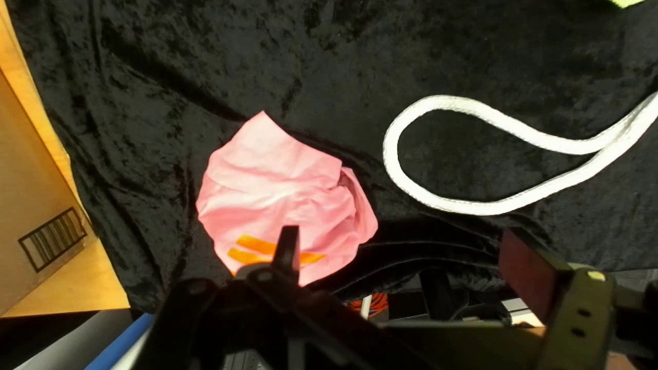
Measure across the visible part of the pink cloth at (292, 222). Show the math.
True size: about 16.6 cm
Edge pixels: (222, 146), (337, 270)
Apparent size = sqrt((337 - 222)^2 + (270 - 146)^2) = 169 px
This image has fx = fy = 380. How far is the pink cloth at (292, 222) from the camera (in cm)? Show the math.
Distance from the camera = focal length * true size / apparent size = 380 * 16.6 / 169 = 37.3 cm
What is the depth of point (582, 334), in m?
0.084
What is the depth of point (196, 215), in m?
0.427
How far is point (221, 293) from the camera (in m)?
0.112
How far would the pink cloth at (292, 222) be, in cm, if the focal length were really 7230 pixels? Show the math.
Distance from the camera = focal length * true size / apparent size = 7230 * 16.6 / 169 = 710.2 cm
